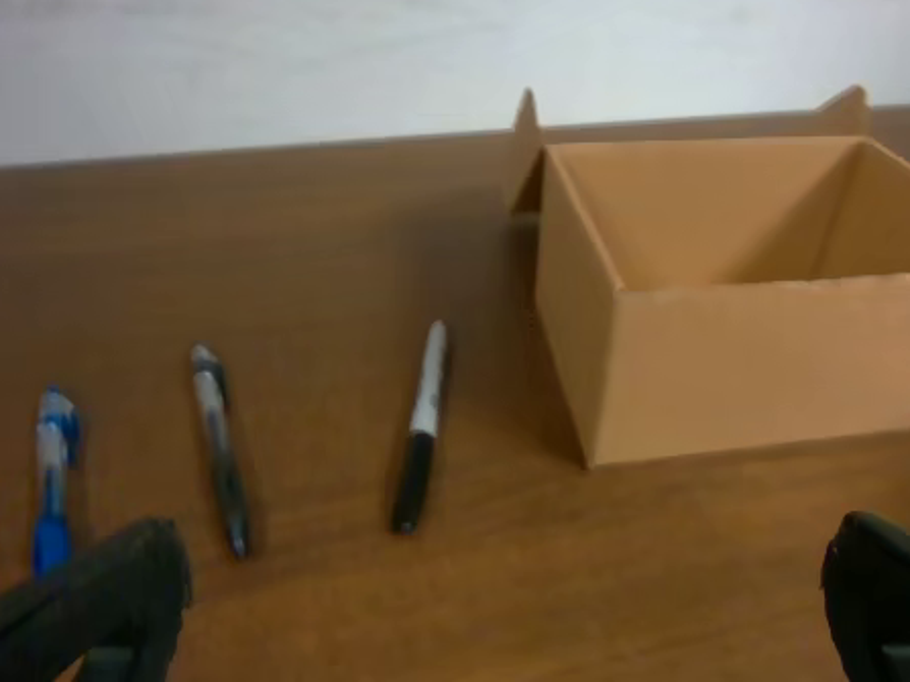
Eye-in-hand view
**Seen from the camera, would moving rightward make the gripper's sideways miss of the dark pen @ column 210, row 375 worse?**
Yes

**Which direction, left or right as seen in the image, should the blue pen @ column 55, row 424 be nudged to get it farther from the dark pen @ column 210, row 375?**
Left

